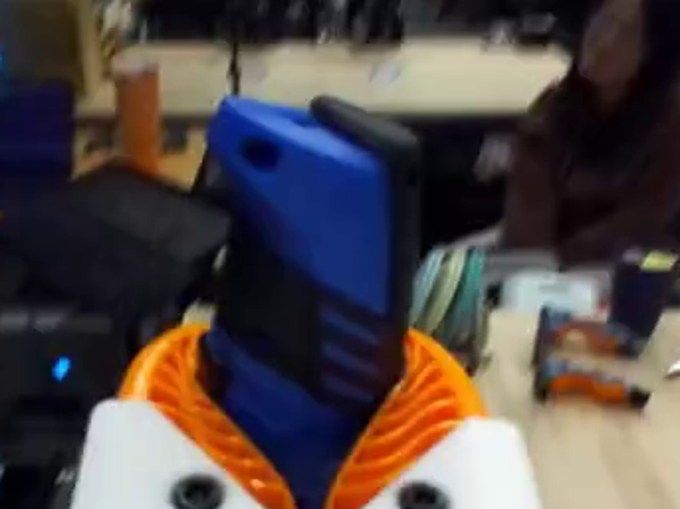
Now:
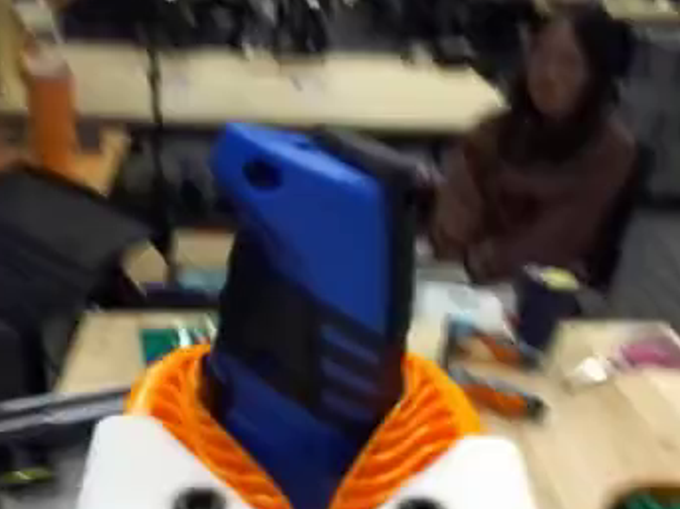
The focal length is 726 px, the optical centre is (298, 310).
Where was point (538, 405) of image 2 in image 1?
[638, 394]
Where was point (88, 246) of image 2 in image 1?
[175, 239]
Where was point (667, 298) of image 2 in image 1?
out of view
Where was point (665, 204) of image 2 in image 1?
out of view
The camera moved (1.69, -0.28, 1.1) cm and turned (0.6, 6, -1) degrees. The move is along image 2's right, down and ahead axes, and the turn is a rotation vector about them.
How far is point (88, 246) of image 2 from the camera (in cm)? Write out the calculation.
In image 1: (175, 239)
Lens distortion: small
Without the rotation = (175, 239) rotated by (-0.6, -6, 1) degrees = (96, 242)
Parallax in x = 96 - 88 = 8 px, too small to triangulate
Estimated depth: about 107.3 cm
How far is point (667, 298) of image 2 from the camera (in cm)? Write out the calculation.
In image 1: out of view, so can't triangulate
Estimated depth: about 253.4 cm
